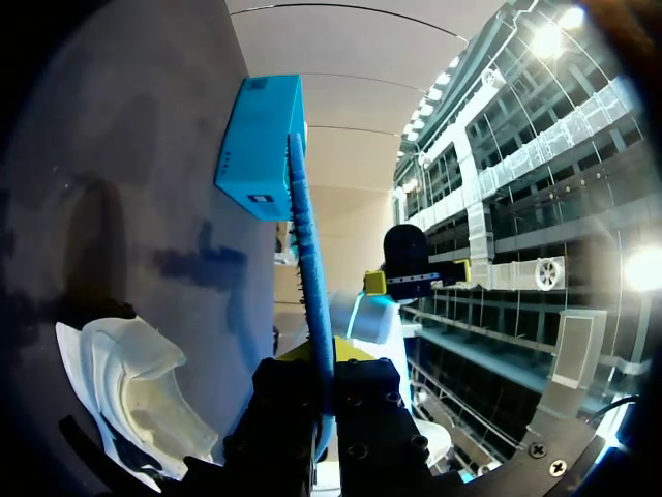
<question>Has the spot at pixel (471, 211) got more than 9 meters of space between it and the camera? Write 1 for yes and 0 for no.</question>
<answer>0</answer>
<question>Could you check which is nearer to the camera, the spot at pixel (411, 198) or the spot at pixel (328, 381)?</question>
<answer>spot at pixel (328, 381)</answer>
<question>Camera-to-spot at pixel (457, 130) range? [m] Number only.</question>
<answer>4.32</answer>
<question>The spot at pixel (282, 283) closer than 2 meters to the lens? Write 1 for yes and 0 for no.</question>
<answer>0</answer>
